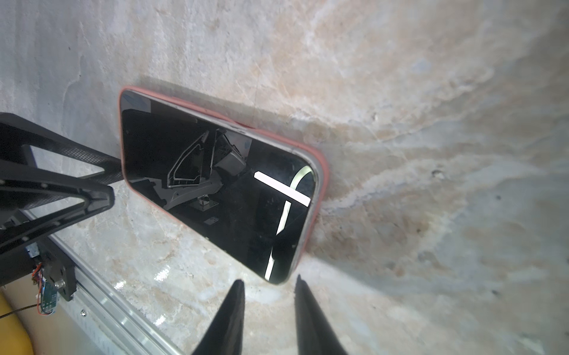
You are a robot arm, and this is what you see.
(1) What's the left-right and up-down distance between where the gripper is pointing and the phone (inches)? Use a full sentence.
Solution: The horizontal and vertical correction to target the phone is 0.6 inches to the left and 1.5 inches up.
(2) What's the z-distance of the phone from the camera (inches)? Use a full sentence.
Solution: The distance from the camera to the phone is 4.3 inches.
